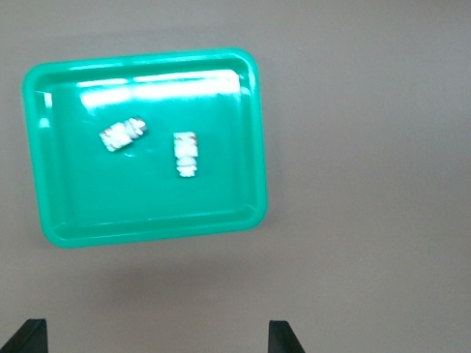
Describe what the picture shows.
A shiny green rectangular tray holding two small white ridged pieces sits on a plain grey-beige surface, with dark gripper tips visible at the bottom edge.
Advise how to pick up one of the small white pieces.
Lower the open gripper over one piece, line the jaws up with its sides, and close gently so it doesn't slip or get crushed.
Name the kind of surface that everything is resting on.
A plain grey-beige flat surface
State the distance between the gripper fingertips and the green tray at (55, 222). Use millimetres.
426
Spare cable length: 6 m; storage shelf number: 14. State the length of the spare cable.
6 m
